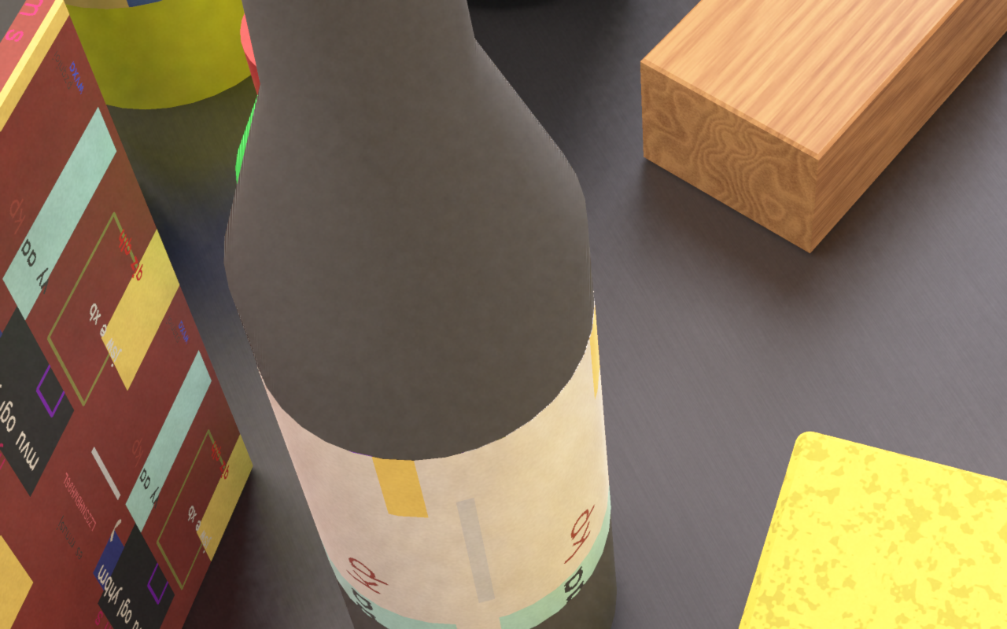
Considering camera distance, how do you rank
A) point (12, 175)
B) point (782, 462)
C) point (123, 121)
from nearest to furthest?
point (12, 175)
point (782, 462)
point (123, 121)

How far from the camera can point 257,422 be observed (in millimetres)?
443

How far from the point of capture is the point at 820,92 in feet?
1.430

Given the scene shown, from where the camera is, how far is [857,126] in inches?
17.14

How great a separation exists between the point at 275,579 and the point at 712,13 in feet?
0.572

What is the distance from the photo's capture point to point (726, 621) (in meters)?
0.404

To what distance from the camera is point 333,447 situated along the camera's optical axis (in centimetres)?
30.5

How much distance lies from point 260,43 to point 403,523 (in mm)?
105

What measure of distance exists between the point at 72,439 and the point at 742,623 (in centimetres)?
13.5

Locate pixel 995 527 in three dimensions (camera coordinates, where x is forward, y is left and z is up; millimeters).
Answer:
(368, -99, -43)

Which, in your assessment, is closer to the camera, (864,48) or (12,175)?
(12,175)

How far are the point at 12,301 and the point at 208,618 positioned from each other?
0.423 feet

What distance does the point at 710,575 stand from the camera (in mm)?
411

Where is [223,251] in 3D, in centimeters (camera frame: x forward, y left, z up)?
(47.3, 7.3, 1.6)

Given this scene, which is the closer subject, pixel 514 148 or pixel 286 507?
pixel 514 148

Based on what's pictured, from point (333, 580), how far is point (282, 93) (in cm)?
18.9

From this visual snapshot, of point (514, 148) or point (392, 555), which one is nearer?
point (514, 148)

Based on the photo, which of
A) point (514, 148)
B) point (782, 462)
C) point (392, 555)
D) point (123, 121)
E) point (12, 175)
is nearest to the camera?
point (514, 148)

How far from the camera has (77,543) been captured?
1.157ft

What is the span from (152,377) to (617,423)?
11.9 centimetres

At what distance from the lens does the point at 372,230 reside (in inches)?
10.43

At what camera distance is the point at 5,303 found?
1.006 ft

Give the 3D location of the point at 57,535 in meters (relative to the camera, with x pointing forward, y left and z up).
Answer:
(0.343, 0.084, -0.042)
